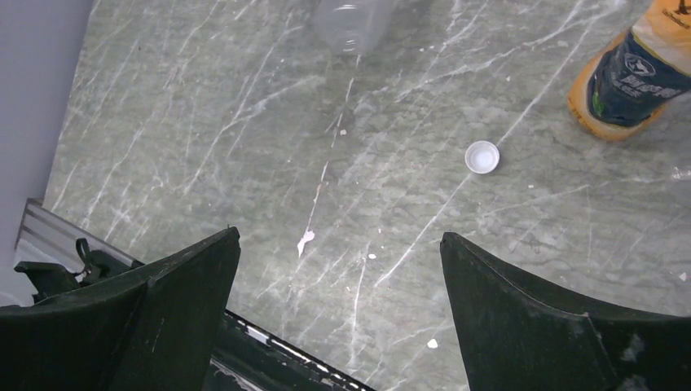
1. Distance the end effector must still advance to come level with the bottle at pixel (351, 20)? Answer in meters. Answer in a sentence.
In the gripper's forward direction, the gap from the tips to the bottle at pixel (351, 20) measures 0.34 m.
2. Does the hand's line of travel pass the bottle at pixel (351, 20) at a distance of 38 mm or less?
nope
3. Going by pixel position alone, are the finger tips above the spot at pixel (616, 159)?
Nope.
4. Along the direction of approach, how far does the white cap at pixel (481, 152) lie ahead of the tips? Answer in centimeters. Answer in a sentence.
The forward offset of the white cap at pixel (481, 152) from the gripper's fingertips along the gripper's pointing direction is 17 cm.
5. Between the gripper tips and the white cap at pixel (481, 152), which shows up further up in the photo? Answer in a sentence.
The white cap at pixel (481, 152) is further up in the photo.
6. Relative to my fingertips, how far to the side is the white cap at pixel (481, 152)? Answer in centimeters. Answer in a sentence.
The horizontal offset in the image from the tool tip to the white cap at pixel (481, 152) is 13 cm right.
